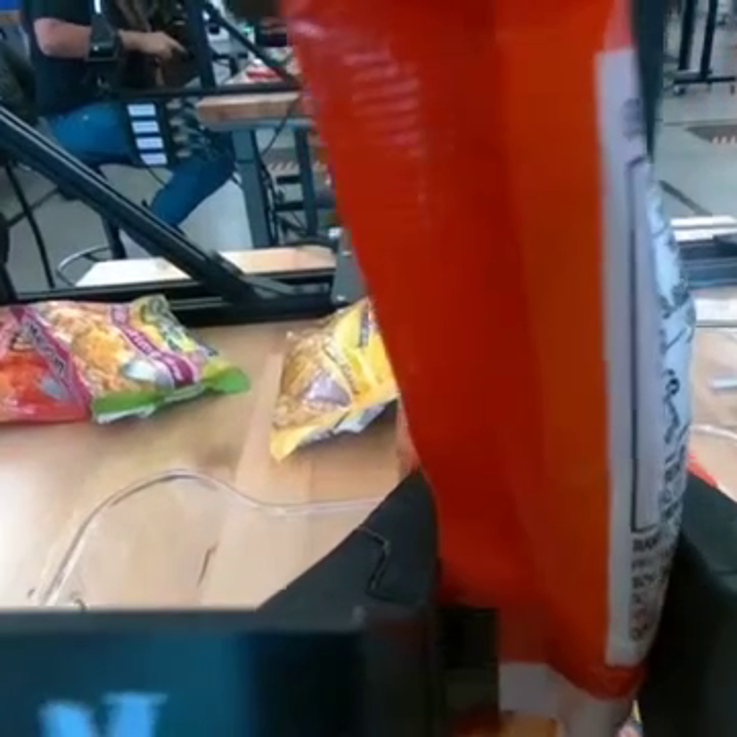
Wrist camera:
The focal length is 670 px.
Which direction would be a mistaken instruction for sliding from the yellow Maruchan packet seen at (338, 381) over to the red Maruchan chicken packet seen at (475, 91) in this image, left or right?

left

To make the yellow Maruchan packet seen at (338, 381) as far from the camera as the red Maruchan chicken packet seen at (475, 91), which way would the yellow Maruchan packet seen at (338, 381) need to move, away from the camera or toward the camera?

toward the camera

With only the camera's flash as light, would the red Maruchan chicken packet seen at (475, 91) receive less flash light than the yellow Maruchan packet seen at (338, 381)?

no

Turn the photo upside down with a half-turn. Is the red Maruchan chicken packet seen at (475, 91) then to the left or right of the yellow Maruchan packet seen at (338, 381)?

left

